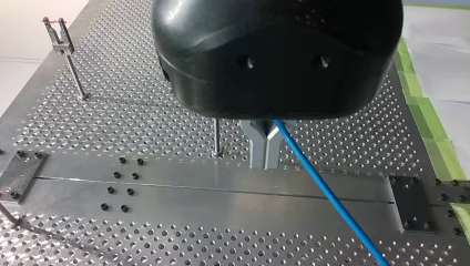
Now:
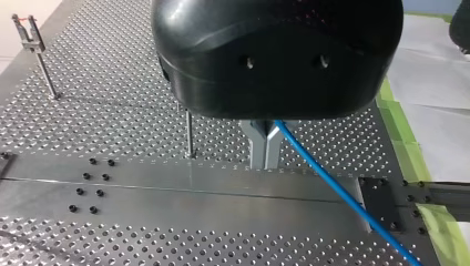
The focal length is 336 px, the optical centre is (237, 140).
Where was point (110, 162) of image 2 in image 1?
[139, 161]
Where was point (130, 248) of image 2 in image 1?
[161, 246]
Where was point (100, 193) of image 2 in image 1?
[130, 192]
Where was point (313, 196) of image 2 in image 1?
[342, 195]
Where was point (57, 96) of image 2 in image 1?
[85, 97]
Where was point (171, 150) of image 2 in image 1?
[197, 149]
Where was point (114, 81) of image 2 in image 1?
[140, 81]
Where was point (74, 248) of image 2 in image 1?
[107, 246]
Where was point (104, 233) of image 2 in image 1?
[136, 231]
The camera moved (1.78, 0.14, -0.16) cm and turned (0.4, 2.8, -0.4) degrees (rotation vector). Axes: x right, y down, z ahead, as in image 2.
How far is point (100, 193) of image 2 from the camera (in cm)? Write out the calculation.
Same point in image 1: (130, 192)
Lens distortion: small
With the camera's turn undone = (130, 192) rotated by (-0.4, -2.8, 0.4) degrees = (111, 194)
Parallax in x = 111 - 100 = 11 px
Pixels from centre = 111 - 237 = -126 px
Depth = (focal length * move right - pixels from centre * move ahead) / parallax = (336 * 1.78 - (-126) * (-0.16)) / 11 = (598.08 - 20.16) / 11 = 577.92 / 11 = 52.5 cm
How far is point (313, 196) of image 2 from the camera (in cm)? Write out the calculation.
Same point in image 1: (342, 195)
Lens distortion: small
With the camera's turn undone = (342, 195) rotated by (-0.4, -2.8, 0.4) degrees = (324, 197)
Parallax in x = 324 - 313 = 11 px
Pixels from centre = 324 - 237 = 87 px
Depth = (focal length * move right - pixels from centre * move ahead) / parallax = (336 * 1.78 - 87 * (-0.16)) / 11 = (598.08 - (-13.92)) / 11 = 612 / 11 = 55.6 cm
